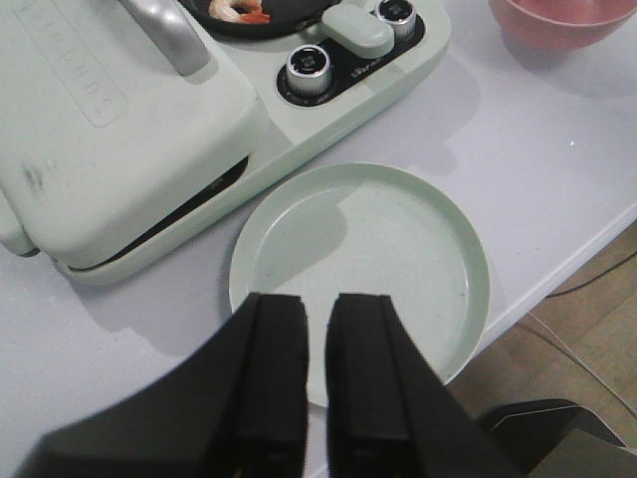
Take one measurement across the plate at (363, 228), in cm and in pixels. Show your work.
Real span ≈ 18.5 cm
Edge pixels: (231, 304), (485, 256)
Apparent span = sqrt((485 - 231)^2 + (304 - 256)^2) = 258 px
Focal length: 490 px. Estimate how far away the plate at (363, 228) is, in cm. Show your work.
Depth = focal length * real span / apparent span = 490 * 18.5 / 258 = 35.1 cm
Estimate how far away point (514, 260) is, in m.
0.37
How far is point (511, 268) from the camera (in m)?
0.37
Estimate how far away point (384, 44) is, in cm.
33.4
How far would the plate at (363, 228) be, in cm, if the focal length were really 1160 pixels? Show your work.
Depth = focal length * real span / apparent span = 1160 * 18.5 / 258 = 83.2 cm
